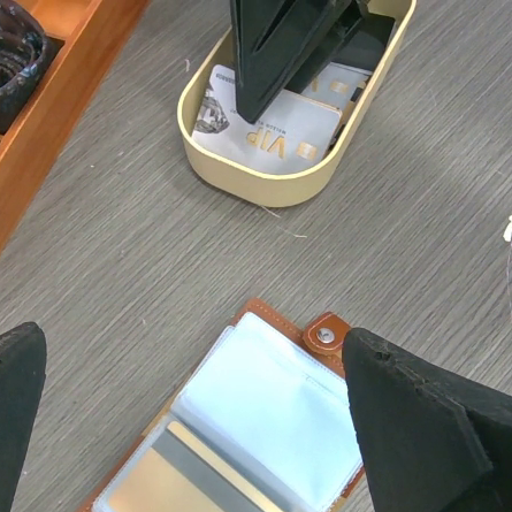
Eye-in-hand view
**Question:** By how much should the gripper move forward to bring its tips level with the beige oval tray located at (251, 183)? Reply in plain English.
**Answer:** 14.5 cm or so.

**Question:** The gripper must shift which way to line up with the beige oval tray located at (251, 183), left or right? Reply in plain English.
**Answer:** The answer is right.

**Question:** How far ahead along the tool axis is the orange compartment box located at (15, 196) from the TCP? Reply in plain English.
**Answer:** The orange compartment box located at (15, 196): 16.4 cm.

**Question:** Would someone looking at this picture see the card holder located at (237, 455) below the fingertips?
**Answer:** Yes.

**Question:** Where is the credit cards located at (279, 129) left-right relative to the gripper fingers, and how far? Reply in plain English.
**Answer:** Roughly 5.3 cm right.

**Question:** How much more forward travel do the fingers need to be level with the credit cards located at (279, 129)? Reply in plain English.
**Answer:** Close to 19.7 cm.

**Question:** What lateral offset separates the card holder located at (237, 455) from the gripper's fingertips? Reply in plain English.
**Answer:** Just about 2.1 cm right.

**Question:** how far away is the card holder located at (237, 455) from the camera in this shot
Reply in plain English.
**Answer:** Around 25.7 cm.

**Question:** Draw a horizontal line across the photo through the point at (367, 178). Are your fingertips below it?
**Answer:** Yes.

